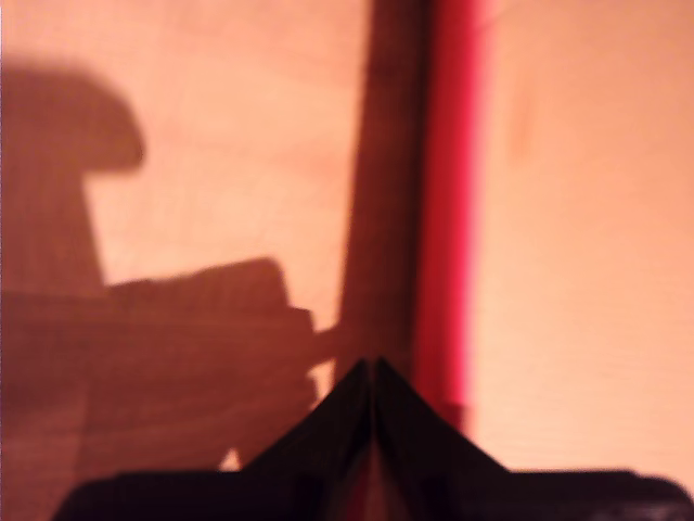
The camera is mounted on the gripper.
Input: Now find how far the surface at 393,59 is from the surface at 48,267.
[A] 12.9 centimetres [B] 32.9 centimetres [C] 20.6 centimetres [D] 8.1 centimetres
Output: [A]
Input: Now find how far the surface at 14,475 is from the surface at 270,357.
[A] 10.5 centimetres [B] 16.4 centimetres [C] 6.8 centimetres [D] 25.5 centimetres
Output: [C]
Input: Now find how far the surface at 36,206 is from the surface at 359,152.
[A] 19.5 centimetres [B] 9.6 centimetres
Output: [B]
